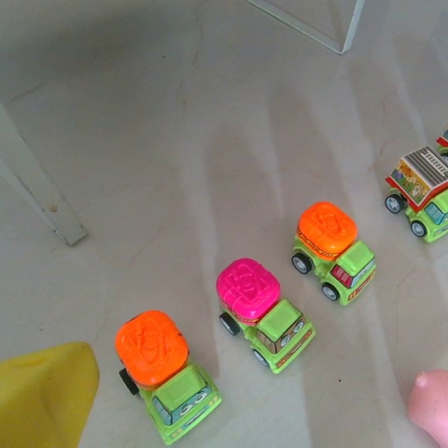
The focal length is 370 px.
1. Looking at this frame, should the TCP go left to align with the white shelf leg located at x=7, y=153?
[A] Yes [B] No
A
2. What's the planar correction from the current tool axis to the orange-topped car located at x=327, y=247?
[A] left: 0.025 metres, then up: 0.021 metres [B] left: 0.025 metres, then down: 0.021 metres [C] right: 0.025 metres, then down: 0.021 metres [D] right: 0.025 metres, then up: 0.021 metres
C
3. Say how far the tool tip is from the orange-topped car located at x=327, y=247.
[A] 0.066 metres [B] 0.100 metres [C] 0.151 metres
B
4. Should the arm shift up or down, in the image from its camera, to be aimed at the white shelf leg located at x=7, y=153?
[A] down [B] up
B
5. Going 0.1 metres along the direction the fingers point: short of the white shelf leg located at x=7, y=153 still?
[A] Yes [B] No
B
